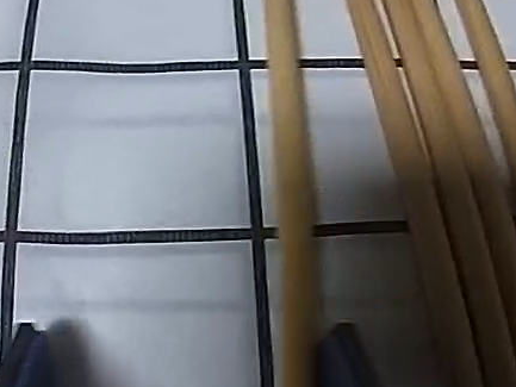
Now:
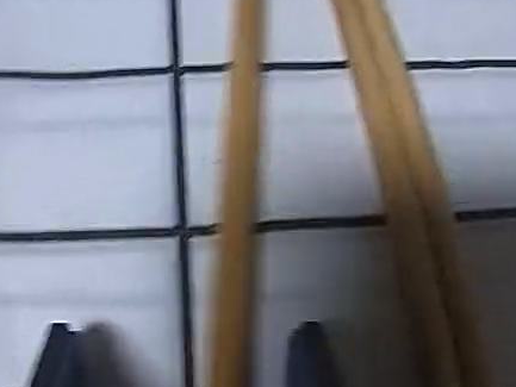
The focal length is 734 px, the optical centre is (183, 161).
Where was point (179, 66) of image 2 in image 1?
[246, 59]
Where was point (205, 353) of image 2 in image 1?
[279, 358]
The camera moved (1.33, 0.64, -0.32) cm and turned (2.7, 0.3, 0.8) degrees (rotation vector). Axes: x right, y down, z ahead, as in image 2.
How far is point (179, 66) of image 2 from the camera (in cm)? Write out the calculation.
Same point in image 1: (246, 59)
Lens distortion: small
Corrected for the turn = (246, 59) rotated by (-2.7, -0.3, -0.8) degrees = (241, 93)
Shift in x = 241 - 179 = 62 px
Pixels from centre = 241 - 183 = 58 px
Depth = (focal length * move right - pixels from centre * move ahead) / shift = (734 * 1.33 - 58 * (-0.32)) / 62 = (976.22 - (-18.56)) / 62 = 994.78 / 62 = 16.0 cm
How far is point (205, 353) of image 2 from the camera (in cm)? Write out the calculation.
Same point in image 1: (279, 358)
Lens distortion: too large to triangulate
Depth ≈ 12.8 cm
